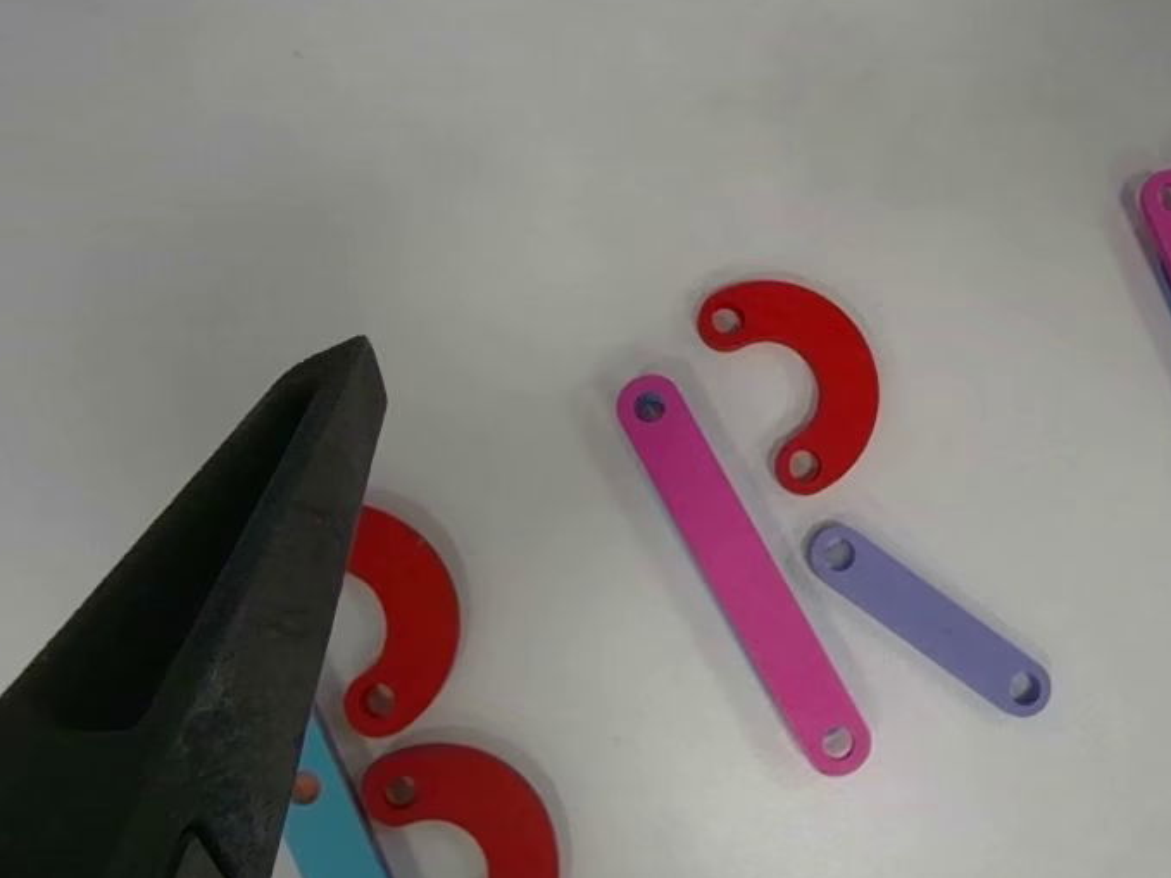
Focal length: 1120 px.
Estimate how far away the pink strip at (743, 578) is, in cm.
33.2
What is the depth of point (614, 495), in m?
0.34
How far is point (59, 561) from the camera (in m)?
0.32
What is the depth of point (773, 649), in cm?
32.7
